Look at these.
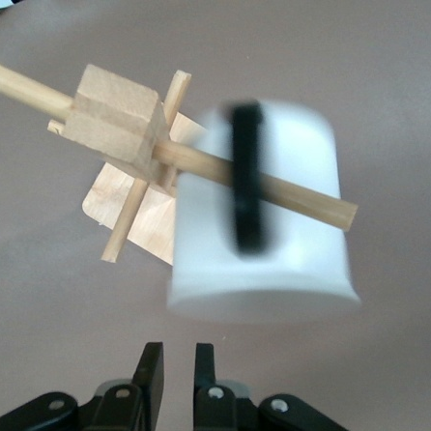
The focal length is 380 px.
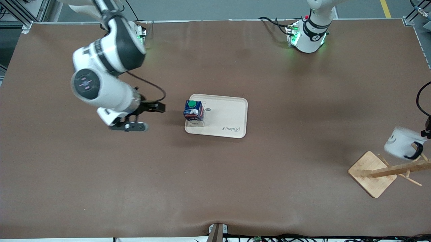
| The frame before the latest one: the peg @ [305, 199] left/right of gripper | right |
